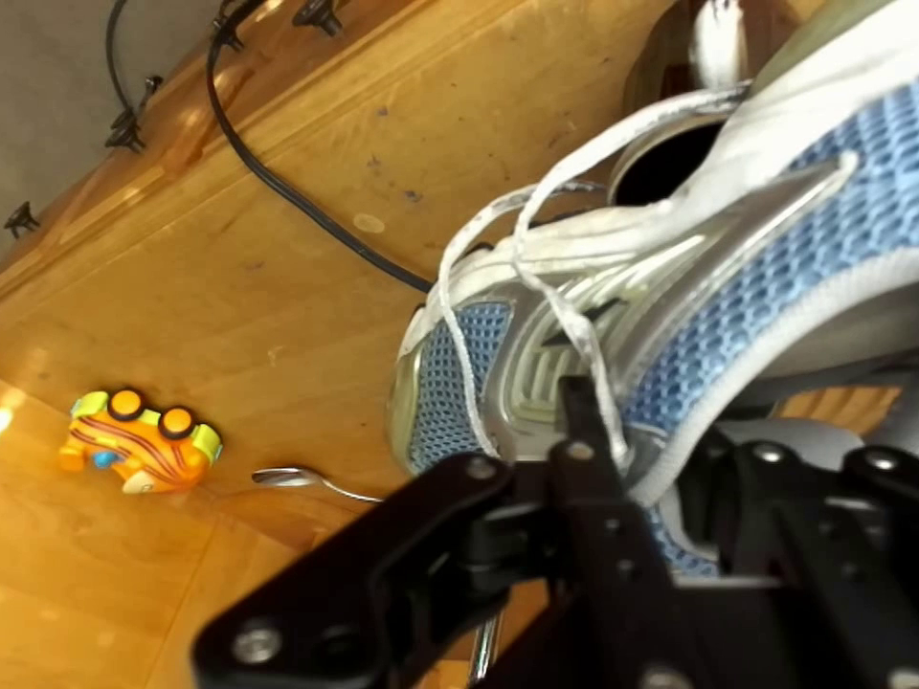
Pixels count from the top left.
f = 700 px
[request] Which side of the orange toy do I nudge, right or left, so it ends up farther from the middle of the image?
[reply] right
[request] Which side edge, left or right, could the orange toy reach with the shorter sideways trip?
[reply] left
